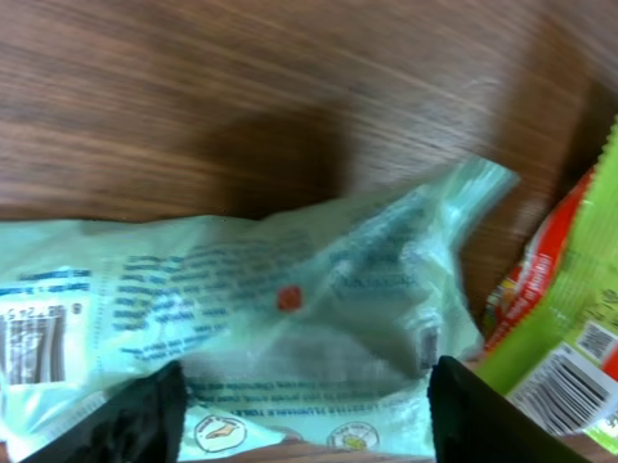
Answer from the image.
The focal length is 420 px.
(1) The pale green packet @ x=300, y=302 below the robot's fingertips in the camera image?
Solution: No.
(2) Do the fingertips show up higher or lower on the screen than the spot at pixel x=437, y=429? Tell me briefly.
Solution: In the image, the fingertips appear higher than the spot at pixel x=437, y=429.
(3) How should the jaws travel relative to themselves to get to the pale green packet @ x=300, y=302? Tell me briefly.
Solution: It needs 0.0 inches left, 0.8 inches up and 0.0 inches forward.
